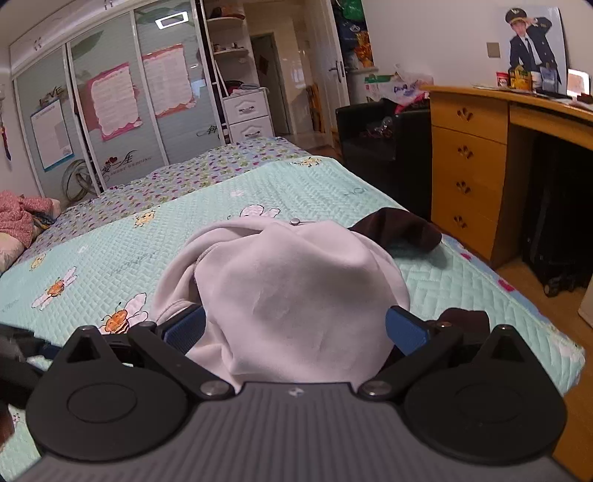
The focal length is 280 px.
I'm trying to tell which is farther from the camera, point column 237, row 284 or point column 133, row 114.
point column 133, row 114
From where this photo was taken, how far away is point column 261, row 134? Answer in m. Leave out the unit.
2.27
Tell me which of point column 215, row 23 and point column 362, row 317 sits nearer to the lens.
point column 362, row 317
